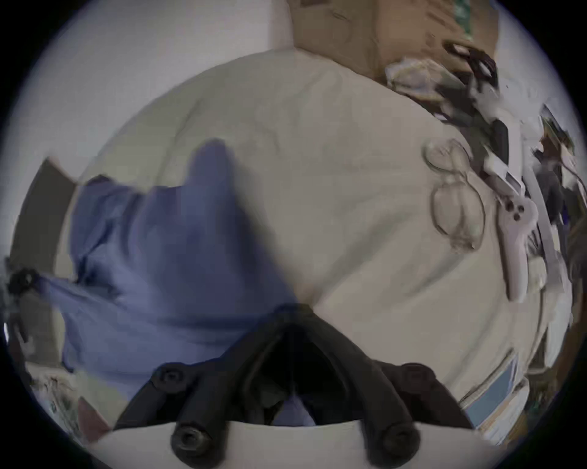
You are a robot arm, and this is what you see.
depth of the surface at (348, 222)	12.9 centimetres
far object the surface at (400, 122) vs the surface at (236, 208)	the surface at (400, 122)
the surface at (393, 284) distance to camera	11.0 centimetres
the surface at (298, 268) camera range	12.1 centimetres
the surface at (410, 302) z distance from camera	10.3 centimetres
